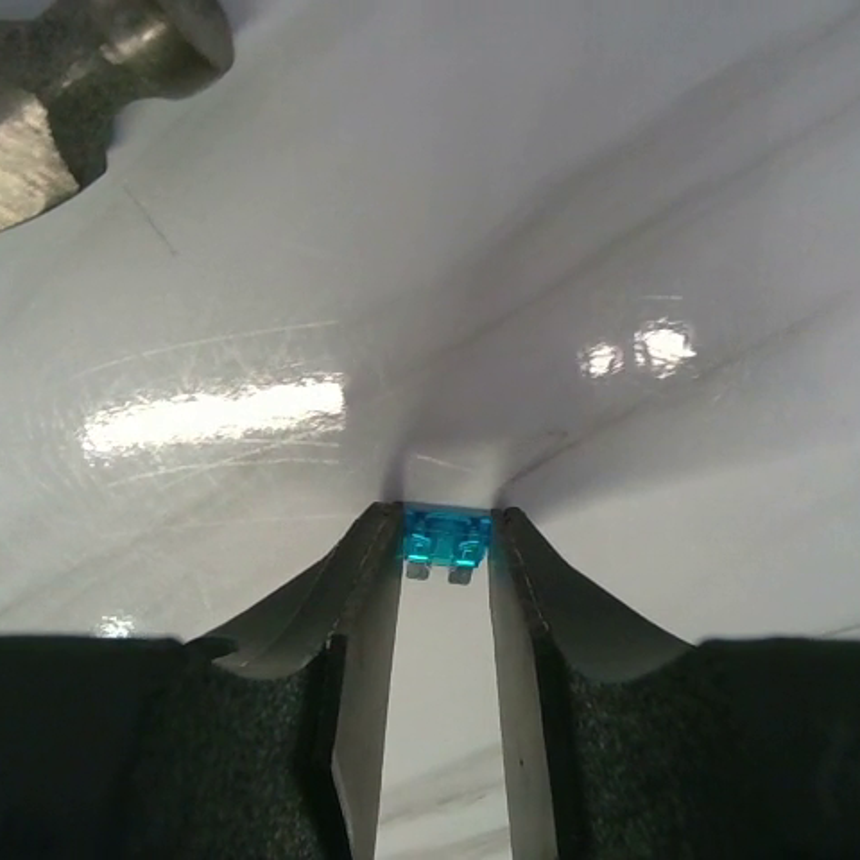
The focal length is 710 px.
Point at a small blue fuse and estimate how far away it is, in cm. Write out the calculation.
Location: (443, 536)
Edges: (445, 566), (449, 507)
Size in the image = √((449 − 445)² + (566 − 507)²) = 59 px
Real size ≈ 1.3 cm
Depth = focal length × real size / size in the image = 710 × 1.3 / 59 = 15.6 cm
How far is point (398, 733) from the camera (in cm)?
19.7
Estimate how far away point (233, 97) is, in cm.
10.3
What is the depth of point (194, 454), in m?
0.142
